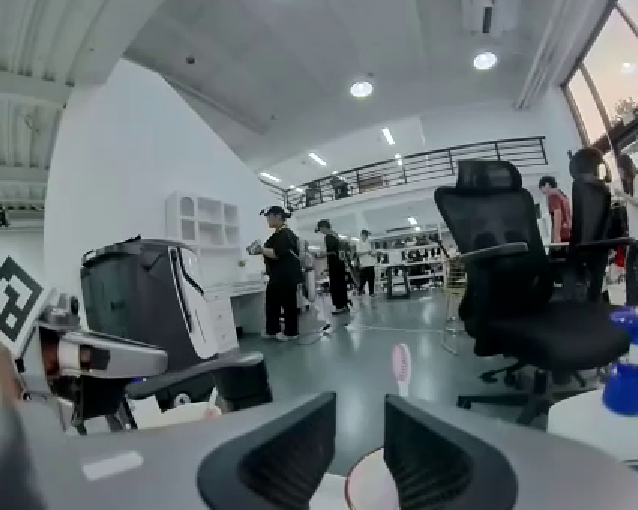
Camera-to-spot at pixel (347,89) range? (in m) Format: JSON
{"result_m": 5.04}
Tell me how far into the scene the spot at pixel (249,348) sits, measured from the camera. (in m) Format: JSON
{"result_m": 2.42}
how far is it the spot at pixel (347,89) to the spot at pixel (359,101)
(in m) Format: JSON
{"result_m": 0.42}
What distance separates the spot at pixel (290,158) from the camera? (in m) Format: JSON
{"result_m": 6.40}
How far does the spot at pixel (359,101) lie from the point of view of this shot? (in m) Format: JSON
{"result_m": 5.14}
Camera distance of the spot at pixel (425,188)? (in m) Format: JSON
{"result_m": 4.93}
